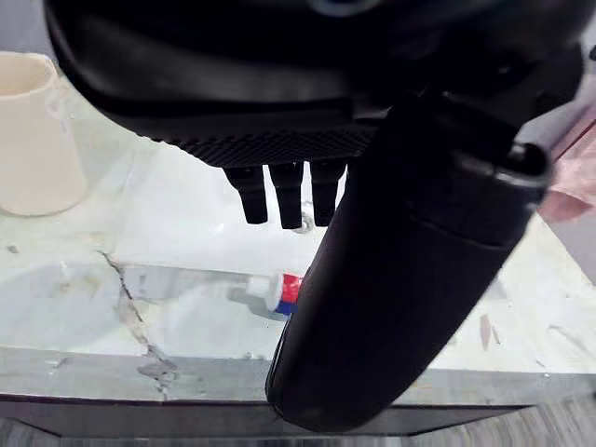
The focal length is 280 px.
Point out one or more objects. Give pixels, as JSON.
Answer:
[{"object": "cream cup", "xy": [33, 140]}]

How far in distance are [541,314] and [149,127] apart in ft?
1.658

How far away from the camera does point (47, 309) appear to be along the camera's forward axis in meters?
0.237

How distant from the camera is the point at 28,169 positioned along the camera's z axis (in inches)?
10.05

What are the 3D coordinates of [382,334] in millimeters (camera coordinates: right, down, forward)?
(16, 22, 63)

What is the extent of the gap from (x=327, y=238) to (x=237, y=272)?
25.7 cm

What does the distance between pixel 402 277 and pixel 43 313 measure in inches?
12.09

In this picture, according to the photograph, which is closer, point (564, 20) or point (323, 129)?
point (564, 20)

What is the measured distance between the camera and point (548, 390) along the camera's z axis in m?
0.362

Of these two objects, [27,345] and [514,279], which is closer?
[27,345]

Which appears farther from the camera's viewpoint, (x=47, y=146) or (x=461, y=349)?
(x=461, y=349)

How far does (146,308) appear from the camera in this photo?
25.9 centimetres

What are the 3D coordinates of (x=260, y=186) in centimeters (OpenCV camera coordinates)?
(-2.5, -2.3, 13.7)

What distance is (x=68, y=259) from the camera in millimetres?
269

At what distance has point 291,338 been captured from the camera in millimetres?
77

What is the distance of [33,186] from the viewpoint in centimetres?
26.6

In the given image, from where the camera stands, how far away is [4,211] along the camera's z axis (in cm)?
27.8

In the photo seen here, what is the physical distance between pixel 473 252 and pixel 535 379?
0.411 metres
